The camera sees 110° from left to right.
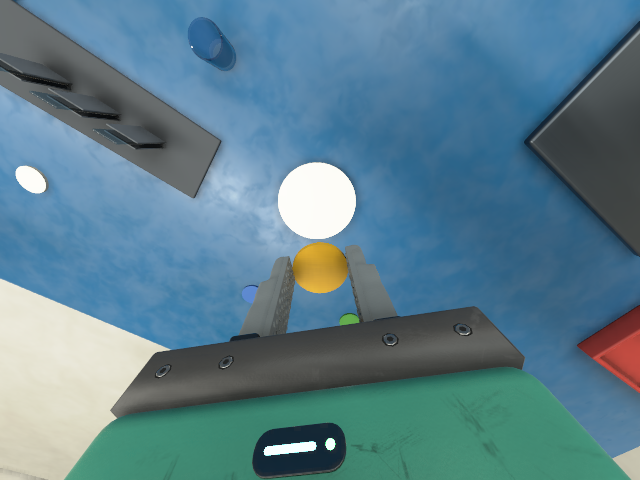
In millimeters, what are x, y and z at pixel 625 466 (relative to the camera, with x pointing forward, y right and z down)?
(1988, 2680, 1987)

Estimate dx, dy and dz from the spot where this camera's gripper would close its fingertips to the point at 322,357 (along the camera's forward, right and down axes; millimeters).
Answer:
(-99, 1, 17)

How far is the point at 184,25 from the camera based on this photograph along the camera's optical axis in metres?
0.27

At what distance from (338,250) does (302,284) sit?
0.04 metres

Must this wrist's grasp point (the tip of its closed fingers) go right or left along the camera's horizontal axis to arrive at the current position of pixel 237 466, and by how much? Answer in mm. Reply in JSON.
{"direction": "left", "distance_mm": 16}

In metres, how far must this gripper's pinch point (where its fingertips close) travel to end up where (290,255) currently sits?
0.24

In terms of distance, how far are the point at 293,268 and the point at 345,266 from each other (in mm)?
37

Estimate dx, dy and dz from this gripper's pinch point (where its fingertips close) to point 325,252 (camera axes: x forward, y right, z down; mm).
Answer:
(-8, 4, -8)

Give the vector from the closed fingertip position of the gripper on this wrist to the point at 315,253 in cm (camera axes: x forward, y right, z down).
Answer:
(-0.8, -0.3, -0.7)

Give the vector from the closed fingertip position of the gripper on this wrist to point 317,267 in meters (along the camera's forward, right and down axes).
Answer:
(-0.003, -0.001, 0.003)

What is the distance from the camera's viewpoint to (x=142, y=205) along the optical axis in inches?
14.08

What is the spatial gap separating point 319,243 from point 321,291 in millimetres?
38

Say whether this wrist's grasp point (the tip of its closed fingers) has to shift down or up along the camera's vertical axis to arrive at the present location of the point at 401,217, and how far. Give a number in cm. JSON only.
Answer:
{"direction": "up", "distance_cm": 5.3}

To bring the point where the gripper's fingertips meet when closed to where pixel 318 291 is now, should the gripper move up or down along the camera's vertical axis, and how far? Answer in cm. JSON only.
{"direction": "down", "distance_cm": 2.2}

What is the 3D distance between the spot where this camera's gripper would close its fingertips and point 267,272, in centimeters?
26.5

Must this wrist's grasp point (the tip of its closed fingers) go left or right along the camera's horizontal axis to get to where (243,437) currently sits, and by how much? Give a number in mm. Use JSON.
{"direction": "left", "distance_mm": 16}

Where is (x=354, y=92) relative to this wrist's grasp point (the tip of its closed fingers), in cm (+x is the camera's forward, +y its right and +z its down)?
(13.4, 4.6, -21.1)

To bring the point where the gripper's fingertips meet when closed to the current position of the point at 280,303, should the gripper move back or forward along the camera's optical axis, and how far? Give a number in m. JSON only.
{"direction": "back", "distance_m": 0.045}

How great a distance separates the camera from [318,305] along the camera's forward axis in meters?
0.44

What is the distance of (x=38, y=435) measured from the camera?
2.10 metres
